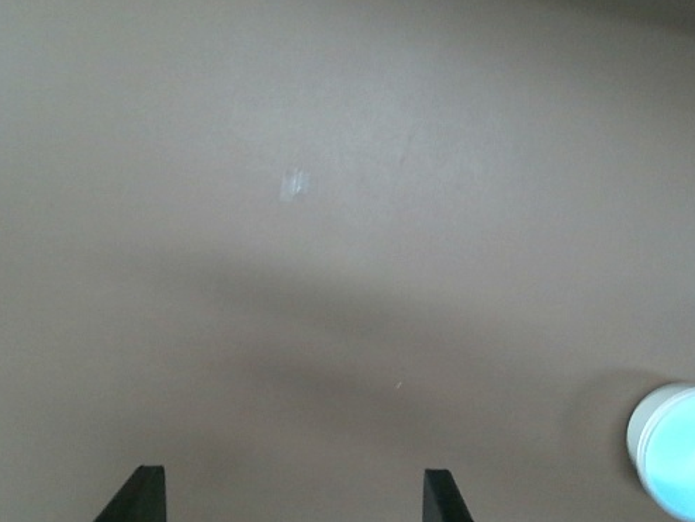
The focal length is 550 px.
Q1. Can you tell if the point at [6, 103] is more than 990 mm away from the camera?
A1. no

Q2. how far away is the point at [414, 245] from the camera in this shot
Use a full sentence.
A2. In camera coordinates, the point at [414, 245] has a depth of 512 mm.

Q3. I want to know how far the point at [298, 40] is from the camera. Use a full sentence.
A3. Along the camera's viewing axis, the point at [298, 40] is 488 mm out.

Q4. I need to know if the point at [636, 118] is closer than 660 mm to the camera.
A4. yes

